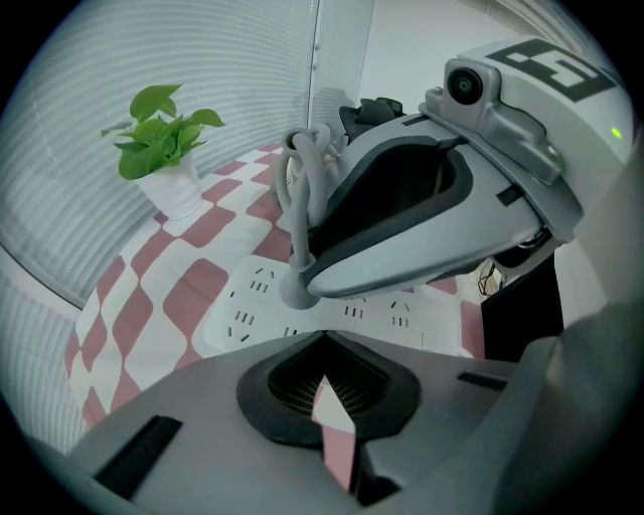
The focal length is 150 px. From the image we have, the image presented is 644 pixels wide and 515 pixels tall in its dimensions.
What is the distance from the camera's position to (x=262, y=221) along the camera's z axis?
21.8cm

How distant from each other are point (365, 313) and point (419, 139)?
0.13 metres

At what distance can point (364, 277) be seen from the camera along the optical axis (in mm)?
67

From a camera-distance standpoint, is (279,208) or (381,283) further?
(279,208)

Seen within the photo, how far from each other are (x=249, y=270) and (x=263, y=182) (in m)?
0.23

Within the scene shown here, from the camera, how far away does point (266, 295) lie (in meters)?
0.12

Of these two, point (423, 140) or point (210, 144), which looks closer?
point (423, 140)

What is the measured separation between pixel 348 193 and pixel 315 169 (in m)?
0.03

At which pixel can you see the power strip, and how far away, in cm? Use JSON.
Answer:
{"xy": [247, 307], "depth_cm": 11.5}

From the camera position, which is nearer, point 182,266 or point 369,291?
point 369,291

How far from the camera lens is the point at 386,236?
65 millimetres

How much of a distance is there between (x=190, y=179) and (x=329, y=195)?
0.25 metres

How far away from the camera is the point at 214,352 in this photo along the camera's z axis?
0.366 feet

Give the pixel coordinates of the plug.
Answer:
[294,293]

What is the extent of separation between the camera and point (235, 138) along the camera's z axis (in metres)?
0.37

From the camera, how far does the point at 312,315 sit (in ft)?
0.39

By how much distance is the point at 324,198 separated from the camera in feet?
0.26

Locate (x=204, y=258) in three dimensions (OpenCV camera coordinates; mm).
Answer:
(-155, 3, 170)

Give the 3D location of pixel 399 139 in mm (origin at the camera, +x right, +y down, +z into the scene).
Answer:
(50, -76, 77)
